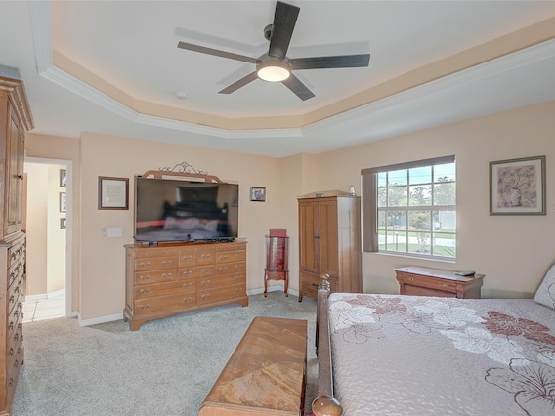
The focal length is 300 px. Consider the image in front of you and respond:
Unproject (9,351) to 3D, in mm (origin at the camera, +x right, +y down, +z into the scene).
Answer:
(-1825, 973, 2000)

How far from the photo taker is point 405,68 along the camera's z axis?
278 centimetres

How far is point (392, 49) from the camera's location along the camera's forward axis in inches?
96.5

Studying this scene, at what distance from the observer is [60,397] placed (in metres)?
2.29

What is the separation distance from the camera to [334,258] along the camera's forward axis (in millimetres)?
4311

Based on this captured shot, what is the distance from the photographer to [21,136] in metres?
2.59

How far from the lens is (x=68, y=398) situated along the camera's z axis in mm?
2283

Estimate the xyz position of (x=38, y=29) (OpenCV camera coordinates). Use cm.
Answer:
(-140, -105, 172)

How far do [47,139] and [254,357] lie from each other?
3.99 meters

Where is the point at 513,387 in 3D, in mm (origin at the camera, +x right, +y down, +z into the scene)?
(965, 733, 1217)

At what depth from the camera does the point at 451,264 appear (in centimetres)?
354

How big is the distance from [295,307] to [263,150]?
2.55 meters

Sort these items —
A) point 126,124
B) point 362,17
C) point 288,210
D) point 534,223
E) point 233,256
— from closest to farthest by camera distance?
1. point 362,17
2. point 534,223
3. point 126,124
4. point 233,256
5. point 288,210

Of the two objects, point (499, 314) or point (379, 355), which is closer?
point (379, 355)

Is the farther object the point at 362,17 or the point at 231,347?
the point at 231,347

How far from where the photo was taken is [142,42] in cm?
233

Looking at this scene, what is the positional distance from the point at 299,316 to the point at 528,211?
9.38ft

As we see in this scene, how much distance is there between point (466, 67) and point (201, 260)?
3632 millimetres

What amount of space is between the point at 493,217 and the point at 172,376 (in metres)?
3.59

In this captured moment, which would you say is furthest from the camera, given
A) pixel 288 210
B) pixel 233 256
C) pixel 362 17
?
pixel 288 210

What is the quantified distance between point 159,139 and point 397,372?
401 cm

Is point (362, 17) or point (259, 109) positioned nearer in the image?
point (362, 17)

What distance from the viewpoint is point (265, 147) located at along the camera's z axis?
15.5ft
